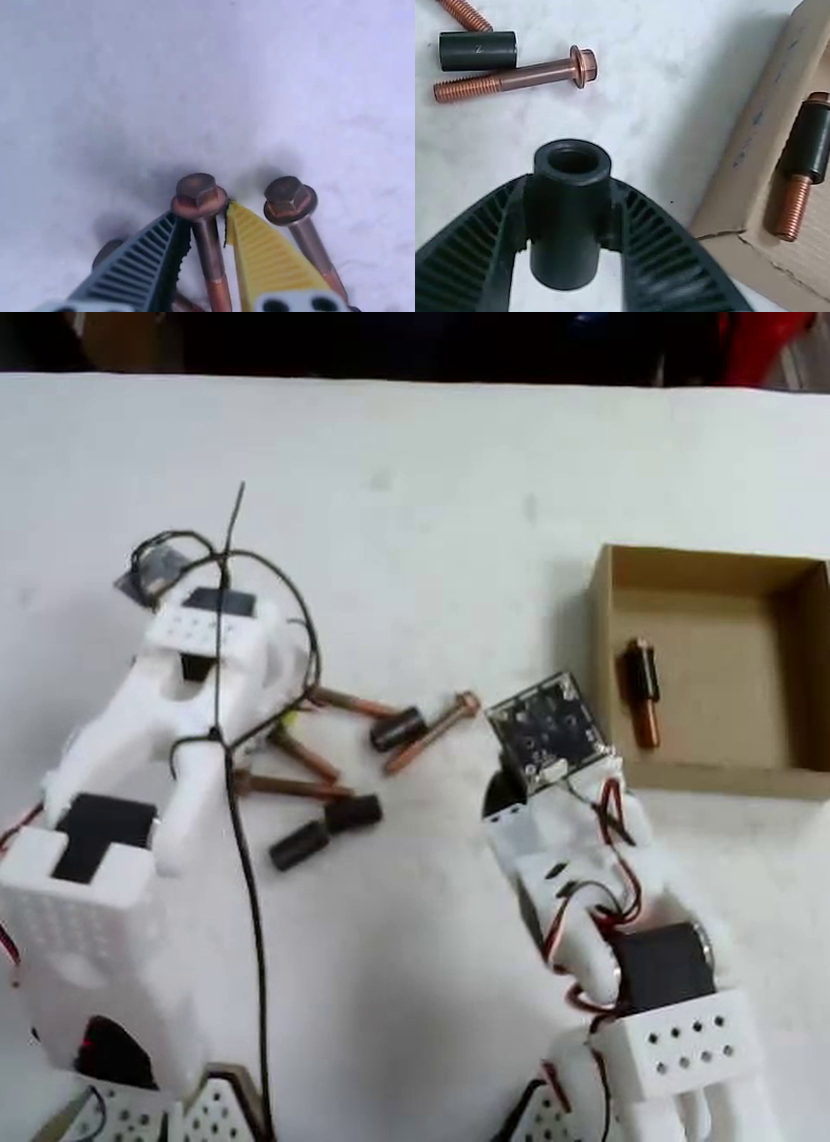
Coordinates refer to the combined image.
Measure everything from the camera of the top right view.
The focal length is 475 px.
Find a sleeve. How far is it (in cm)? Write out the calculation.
Location: (569, 233)
Endpoints: (569, 139), (569, 290)
Apparent size = 290 - 139 = 151 px
Real size ≈ 4.2 cm
Depth = focal length * real size / apparent size = 475 * 4.2 / 151 = 13.2 cm
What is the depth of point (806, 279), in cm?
21.0
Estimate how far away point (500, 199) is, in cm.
12.0
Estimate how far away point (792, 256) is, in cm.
21.2
